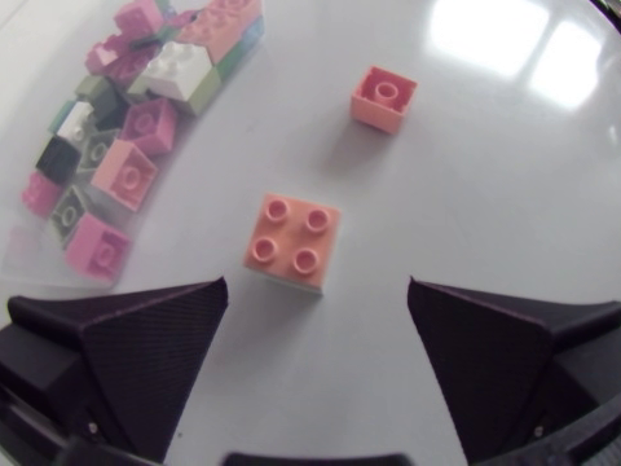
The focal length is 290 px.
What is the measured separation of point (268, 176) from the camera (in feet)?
0.536

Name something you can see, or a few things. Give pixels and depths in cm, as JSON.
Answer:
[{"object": "small orange brick", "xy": [382, 99], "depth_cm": 15.0}, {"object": "orange-on-white four-stud duplo brick", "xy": [294, 242], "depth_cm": 11.0}]

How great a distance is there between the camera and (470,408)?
0.195 ft

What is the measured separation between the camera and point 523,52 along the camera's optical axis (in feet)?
0.608

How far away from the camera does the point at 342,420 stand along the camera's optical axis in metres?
0.124

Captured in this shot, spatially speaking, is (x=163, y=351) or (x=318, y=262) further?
(x=318, y=262)

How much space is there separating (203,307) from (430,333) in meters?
0.073

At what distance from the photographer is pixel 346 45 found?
192 mm

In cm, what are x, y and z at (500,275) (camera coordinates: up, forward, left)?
(-2.5, 13.6, -10.4)

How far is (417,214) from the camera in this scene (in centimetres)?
15.0

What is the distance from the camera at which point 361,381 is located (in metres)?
0.129

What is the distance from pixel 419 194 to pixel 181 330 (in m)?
0.134

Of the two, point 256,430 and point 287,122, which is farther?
point 287,122

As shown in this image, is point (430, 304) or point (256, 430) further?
point (256, 430)

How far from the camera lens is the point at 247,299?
0.475 ft

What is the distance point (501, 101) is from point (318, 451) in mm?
254

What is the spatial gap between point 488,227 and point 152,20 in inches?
10.92

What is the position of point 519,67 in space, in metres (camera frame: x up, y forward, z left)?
(0.141, 0.179, -0.185)
